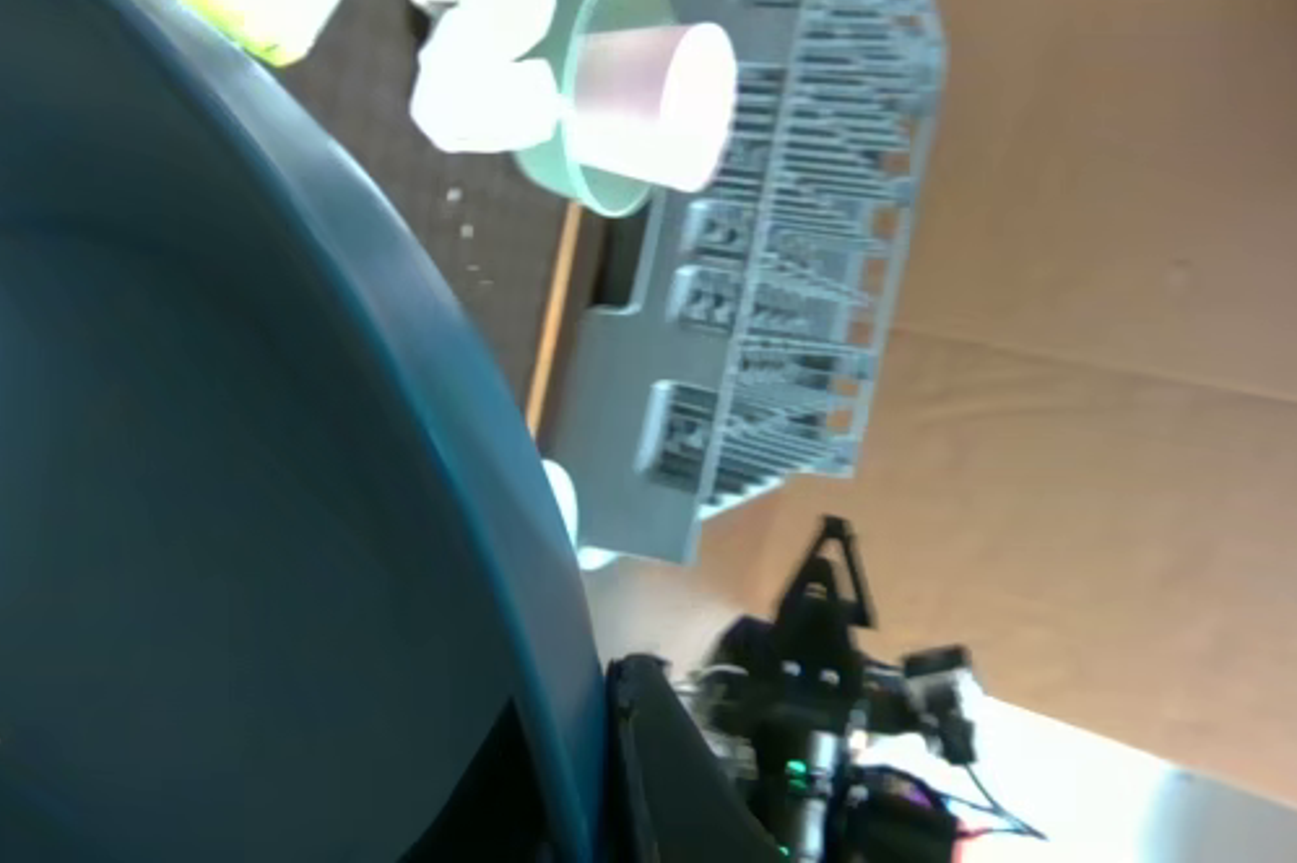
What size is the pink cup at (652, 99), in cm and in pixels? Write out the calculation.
Real size ≈ 6.7 cm
Edges: (635, 176), (669, 27)
Size in the image = √((669 − 635)² + (176 − 27)²) = 153 px
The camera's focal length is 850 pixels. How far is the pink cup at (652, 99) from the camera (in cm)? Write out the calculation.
Depth = focal length × real size ÷ size in the image = 850 × 6.7 ÷ 153 = 37.2 cm
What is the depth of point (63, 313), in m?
0.126
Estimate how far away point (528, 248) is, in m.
0.462
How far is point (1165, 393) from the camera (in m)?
0.895
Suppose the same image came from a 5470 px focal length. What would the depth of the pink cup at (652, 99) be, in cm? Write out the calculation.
Depth = focal length × real size ÷ size in the image = 5470 × 6.7 ÷ 153 = 239.5 cm
